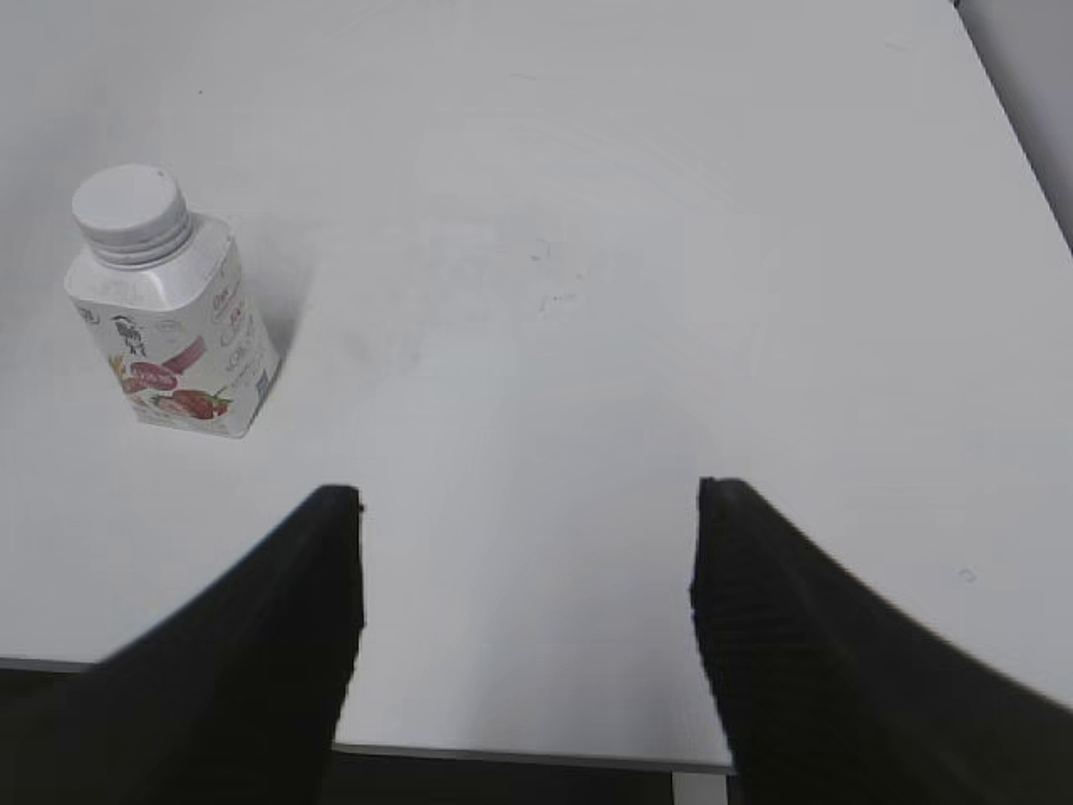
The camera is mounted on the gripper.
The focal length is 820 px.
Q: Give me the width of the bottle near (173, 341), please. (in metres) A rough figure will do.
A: About 0.06 metres.
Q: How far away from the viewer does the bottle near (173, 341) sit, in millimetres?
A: Roughly 325 millimetres.
